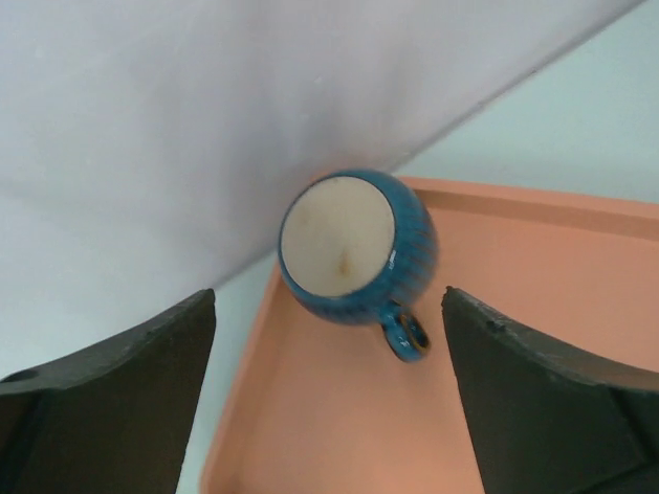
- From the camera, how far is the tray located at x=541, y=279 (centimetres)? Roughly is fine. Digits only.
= 21
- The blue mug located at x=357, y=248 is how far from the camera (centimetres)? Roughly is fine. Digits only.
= 19
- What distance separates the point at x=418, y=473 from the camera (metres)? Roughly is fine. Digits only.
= 0.21
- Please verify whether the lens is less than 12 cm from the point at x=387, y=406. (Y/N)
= N.
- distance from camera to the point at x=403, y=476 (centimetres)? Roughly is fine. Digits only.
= 22
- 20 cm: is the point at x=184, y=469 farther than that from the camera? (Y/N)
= Y.
